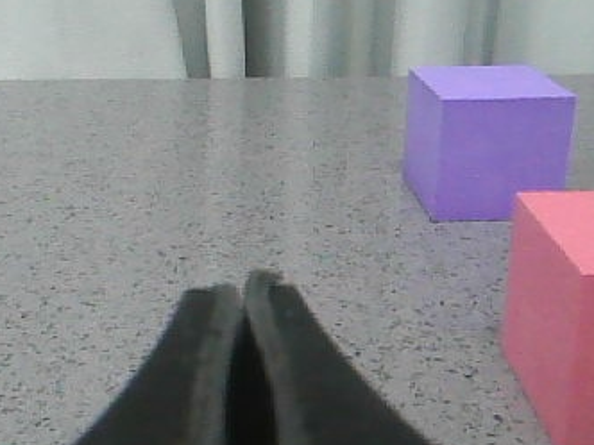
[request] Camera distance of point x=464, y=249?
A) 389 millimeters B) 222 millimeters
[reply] A
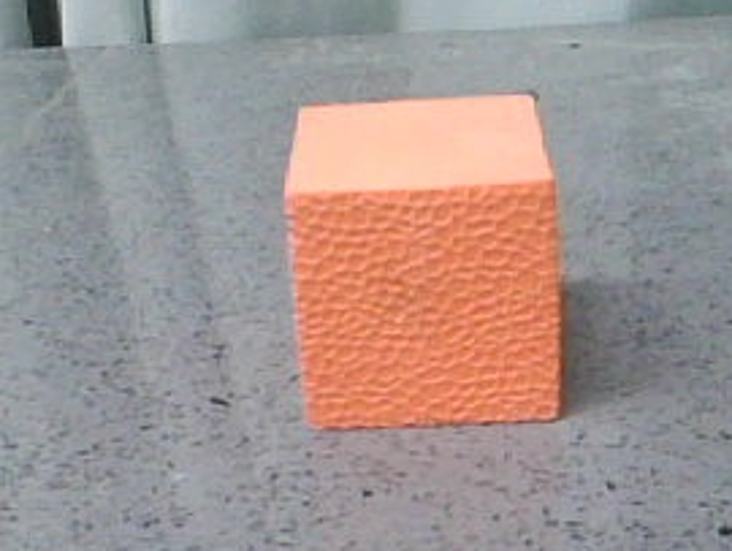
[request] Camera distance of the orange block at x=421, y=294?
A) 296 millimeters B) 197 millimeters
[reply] A
